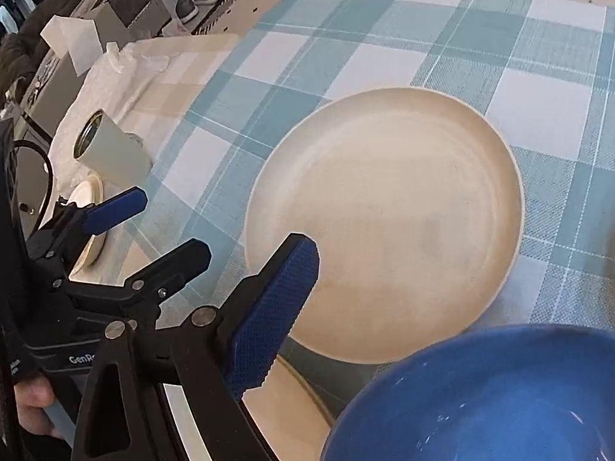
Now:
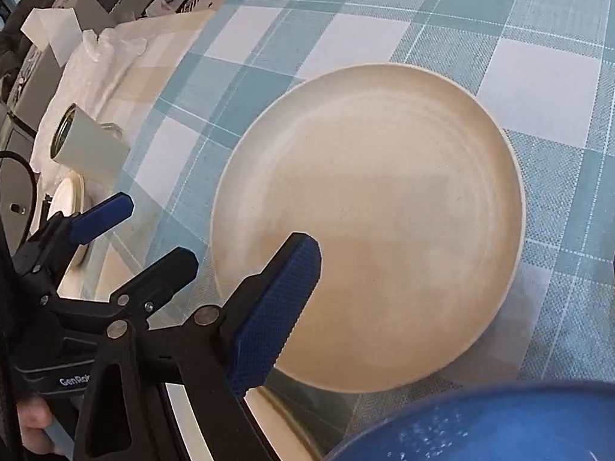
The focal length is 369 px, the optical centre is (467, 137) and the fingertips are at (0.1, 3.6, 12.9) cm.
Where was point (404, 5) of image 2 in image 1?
[421, 38]
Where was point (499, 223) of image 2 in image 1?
[500, 223]
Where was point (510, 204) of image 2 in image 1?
[511, 207]
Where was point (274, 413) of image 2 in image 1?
[295, 383]
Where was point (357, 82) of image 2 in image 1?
[379, 103]
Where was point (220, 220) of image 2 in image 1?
[253, 219]
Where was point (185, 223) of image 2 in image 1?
[215, 222]
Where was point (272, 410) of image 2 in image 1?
[294, 380]
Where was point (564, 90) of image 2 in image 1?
[560, 112]
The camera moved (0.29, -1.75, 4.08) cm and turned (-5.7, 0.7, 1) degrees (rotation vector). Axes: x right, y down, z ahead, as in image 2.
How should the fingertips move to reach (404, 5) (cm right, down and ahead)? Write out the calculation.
Match in image 1: (421, 38)
Lens distortion: small
Corrected for the turn = (421, 38) rotated by (5.7, -0.7, -1) degrees = (413, -2)
Shift in x = 413 - 404 = 9 px, too small to triangulate
Depth ≈ 31.0 cm
Right of the camera ≈ -5.6 cm
Down from the camera ≈ -11.8 cm
From the fingertips = (right, down, depth) - fingertips = (-5.6, -11.8, 31.0) - (0.1, 3.6, 12.9) = (-5.7, -15.4, 18.1) cm
Between the fingers? no
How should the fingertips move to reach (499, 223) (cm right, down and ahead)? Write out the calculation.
Match in image 1: (500, 223)
Lens distortion: small
Corrected for the turn = (500, 223) rotated by (5.7, -0.7, -1) degrees = (496, 184)
Shift in y = 184 - 223 = -39 px
Pixels from centre = 184 - 137 = 47 px
Depth = (focal length * move down - pixels from centre * move ahead) / shift = (369 * (-1.75) - 47 * 4.08) / (-39) = (-645.75 - 191.76) / (-39) = -837.51 / (-39) = 21.5 cm
Right of the camera = (x - centre x) * depth / focal length = (499 - 467) * 21.5 / 369 = 1.9 cm
Down from the camera = (y - centre y) * depth / focal length = (223 - 137) * 21.5 / 369 = 5.0 cm
From the fingertips = (right, down, depth) - fingertips = (1.9, 5.0, 21.5) - (0.1, 3.6, 12.9) = (1.8, 1.4, 8.6) cm
Between the fingers? no
